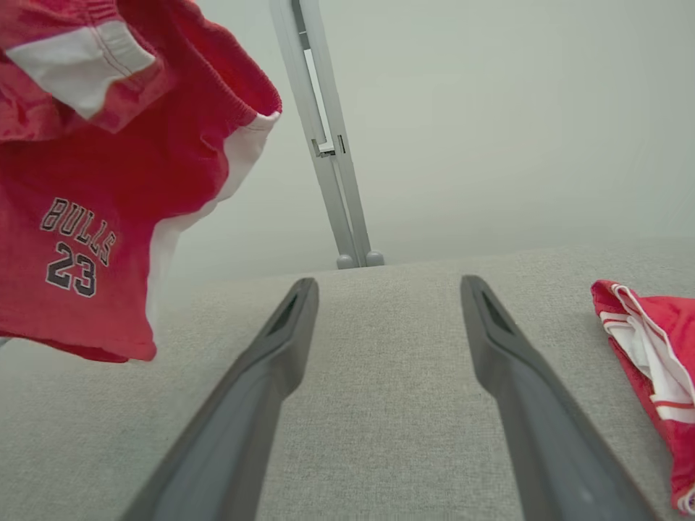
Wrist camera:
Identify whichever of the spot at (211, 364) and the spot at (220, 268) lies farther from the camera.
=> the spot at (220, 268)
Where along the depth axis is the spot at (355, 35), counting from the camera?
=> approximately 610 millimetres
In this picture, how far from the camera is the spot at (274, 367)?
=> approximately 80 millimetres
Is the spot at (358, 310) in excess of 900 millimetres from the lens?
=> no
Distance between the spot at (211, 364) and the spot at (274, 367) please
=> approximately 336 millimetres
